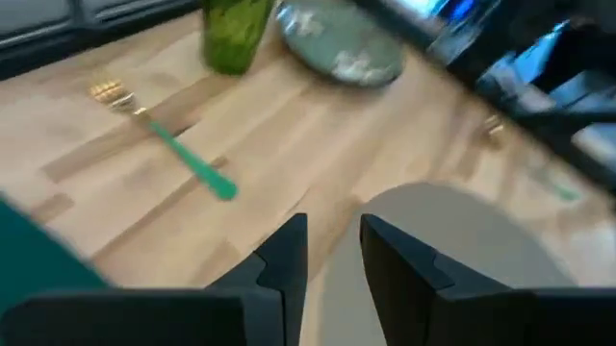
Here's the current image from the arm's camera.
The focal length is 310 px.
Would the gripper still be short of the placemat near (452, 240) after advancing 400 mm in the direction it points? No.
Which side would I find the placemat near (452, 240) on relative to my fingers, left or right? Right.
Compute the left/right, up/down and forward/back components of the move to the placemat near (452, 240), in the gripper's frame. 164 mm to the right / 150 mm down / 236 mm forward.
